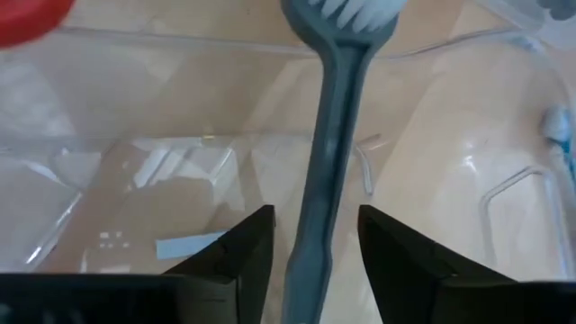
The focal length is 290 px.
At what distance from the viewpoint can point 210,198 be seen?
0.525 feet

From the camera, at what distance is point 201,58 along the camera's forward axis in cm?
16.7

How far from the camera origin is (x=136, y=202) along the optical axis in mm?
147

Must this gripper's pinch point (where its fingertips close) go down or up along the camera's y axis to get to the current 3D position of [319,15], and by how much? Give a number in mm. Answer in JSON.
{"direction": "up", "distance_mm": 66}

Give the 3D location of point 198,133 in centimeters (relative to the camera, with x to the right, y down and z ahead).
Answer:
(-5.1, -1.8, 16.2)

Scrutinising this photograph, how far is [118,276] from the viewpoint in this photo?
1.35 inches

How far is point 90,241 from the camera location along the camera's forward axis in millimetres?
138

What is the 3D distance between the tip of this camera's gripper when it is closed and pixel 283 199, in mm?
67

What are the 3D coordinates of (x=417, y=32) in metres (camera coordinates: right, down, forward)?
(0.100, -0.105, 0.228)

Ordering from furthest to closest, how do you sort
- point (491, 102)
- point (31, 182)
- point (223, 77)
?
point (491, 102), point (223, 77), point (31, 182)

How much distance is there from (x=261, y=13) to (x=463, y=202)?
203 mm

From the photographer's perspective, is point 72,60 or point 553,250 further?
point 553,250

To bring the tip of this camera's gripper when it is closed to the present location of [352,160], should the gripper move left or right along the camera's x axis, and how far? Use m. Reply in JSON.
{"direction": "right", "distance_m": 0.031}

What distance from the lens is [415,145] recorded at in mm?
215

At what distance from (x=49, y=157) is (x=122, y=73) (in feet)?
0.177

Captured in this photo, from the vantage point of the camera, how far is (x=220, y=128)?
0.545ft

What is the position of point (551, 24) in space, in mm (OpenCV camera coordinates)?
(261, -141, 290)

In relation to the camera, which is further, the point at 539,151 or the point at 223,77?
the point at 539,151

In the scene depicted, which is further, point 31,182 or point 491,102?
point 491,102

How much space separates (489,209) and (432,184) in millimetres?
62

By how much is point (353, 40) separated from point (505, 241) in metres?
0.238

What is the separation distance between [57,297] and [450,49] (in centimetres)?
28.3

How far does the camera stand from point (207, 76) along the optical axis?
0.549ft

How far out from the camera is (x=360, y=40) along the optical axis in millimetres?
92

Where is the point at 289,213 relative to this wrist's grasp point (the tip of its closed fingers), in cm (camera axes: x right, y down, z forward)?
(-1.1, 1.0, 6.5)

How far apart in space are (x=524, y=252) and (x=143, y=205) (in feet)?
0.965

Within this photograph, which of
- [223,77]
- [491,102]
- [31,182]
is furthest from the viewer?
[491,102]
